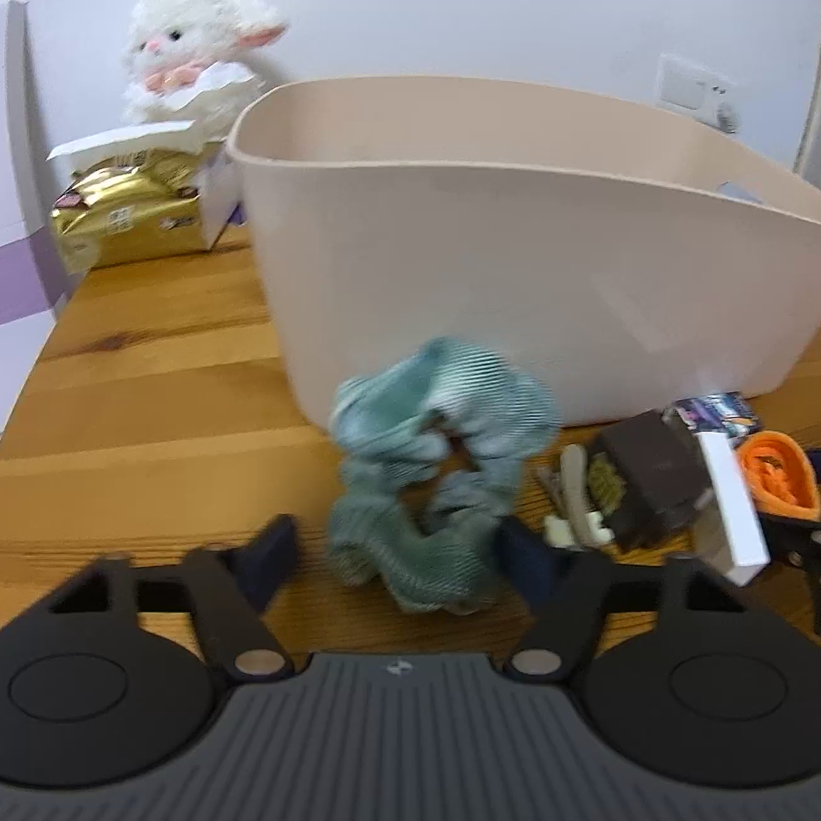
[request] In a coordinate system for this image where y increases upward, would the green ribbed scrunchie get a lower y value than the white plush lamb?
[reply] yes
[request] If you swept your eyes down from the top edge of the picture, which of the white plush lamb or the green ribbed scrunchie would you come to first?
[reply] the white plush lamb
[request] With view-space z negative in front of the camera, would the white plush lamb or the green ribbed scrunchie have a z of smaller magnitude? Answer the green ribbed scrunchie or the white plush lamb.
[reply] the green ribbed scrunchie
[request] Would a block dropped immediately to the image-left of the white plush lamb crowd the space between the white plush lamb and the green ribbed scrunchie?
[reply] no
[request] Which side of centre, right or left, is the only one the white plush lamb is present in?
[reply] left
